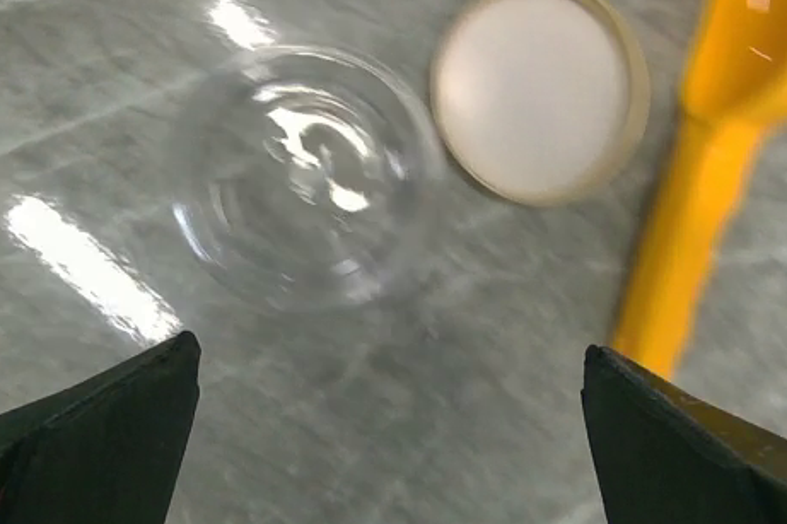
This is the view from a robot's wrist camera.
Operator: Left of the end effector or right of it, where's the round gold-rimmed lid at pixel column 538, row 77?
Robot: Right!
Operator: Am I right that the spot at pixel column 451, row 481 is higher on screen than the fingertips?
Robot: No.
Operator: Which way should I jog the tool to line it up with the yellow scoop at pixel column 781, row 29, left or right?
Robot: That's right.
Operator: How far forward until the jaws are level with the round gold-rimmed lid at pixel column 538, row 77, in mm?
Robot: 151 millimeters forward.
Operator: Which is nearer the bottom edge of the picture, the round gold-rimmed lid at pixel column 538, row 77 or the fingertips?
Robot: The fingertips are nearer the bottom of the picture than the round gold-rimmed lid at pixel column 538, row 77.
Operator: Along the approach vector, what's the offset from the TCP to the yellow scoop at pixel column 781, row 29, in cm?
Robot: Still 14.6 centimeters.
